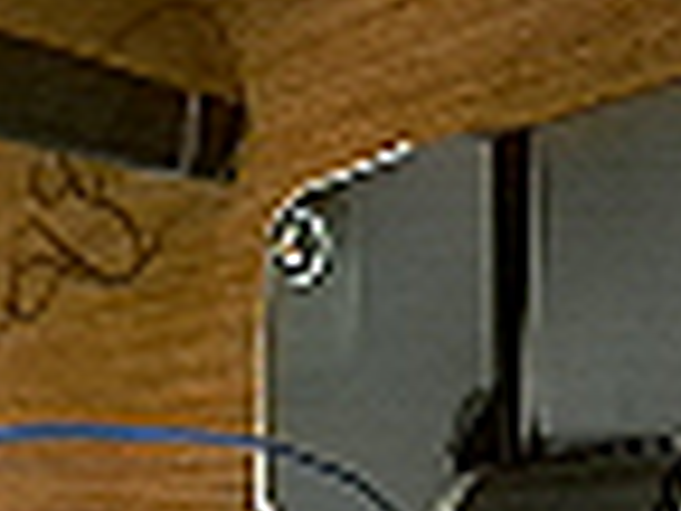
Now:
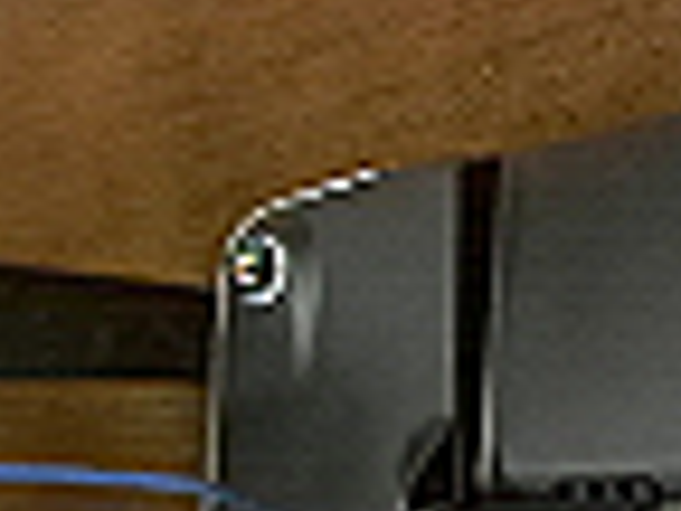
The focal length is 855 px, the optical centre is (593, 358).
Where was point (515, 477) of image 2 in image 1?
[558, 438]
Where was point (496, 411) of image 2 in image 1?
[535, 377]
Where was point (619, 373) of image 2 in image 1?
[657, 334]
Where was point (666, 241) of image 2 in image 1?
out of view
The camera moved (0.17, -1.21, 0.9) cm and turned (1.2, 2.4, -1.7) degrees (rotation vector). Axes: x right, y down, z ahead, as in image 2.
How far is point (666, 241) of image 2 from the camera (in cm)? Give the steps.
In image 1: out of view, so can't triangulate
Depth ~ 53.3 cm
